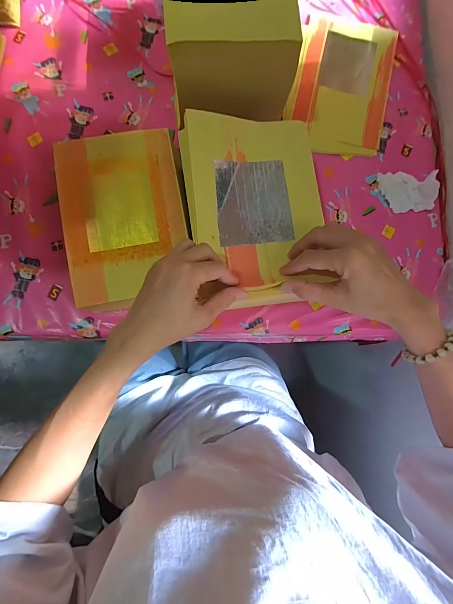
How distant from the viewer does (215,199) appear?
0.35 m

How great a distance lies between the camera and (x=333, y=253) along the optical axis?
28.5cm

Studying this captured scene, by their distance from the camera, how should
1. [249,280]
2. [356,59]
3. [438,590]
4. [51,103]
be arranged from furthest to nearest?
1. [356,59]
2. [51,103]
3. [249,280]
4. [438,590]

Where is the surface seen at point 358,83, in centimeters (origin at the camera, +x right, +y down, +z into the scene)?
(23.0, -38.2, 51.1)

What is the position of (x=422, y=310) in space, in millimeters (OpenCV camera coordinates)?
(192, 8, 287)

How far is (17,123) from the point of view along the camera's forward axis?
451 mm

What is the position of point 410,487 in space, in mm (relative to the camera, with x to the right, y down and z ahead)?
(195, 196, 310)

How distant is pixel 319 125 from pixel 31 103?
1.515 feet

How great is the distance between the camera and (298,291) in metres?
0.32

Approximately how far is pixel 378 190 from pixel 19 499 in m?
0.61

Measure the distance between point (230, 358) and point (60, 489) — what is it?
0.36m

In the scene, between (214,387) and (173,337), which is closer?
(173,337)

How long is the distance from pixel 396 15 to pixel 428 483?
2.470 feet

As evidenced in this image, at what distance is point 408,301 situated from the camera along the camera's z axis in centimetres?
28.8

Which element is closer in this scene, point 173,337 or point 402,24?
point 173,337

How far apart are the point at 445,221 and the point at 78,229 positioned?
1.886 ft

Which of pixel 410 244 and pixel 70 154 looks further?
pixel 410 244

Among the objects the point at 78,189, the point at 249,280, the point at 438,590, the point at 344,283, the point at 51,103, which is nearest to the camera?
the point at 438,590

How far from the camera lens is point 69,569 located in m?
0.26

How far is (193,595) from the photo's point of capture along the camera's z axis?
0.575 feet

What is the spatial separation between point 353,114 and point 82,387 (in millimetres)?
578

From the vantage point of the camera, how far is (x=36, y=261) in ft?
1.41

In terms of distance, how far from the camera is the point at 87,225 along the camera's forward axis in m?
0.39
